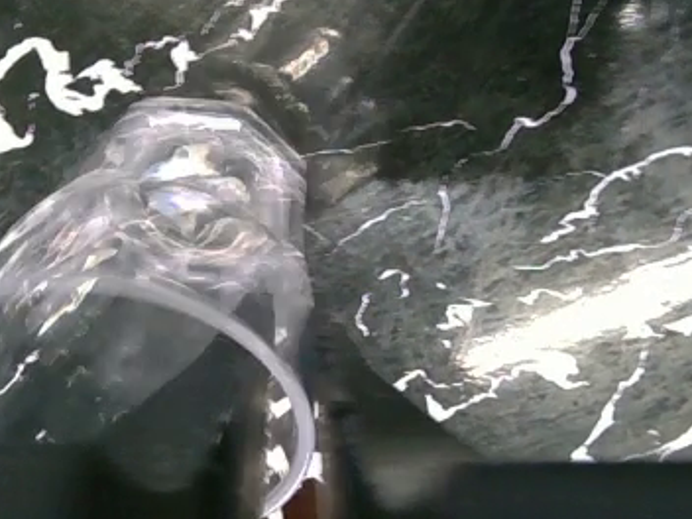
front-most of the surface at column 193, row 402, the surface at column 111, row 36 ... the surface at column 193, row 402
front-most of the surface at column 626, row 40, the surface at column 575, row 262 ... the surface at column 626, row 40
the surface at column 683, row 297 distance to camera ... 17 centimetres
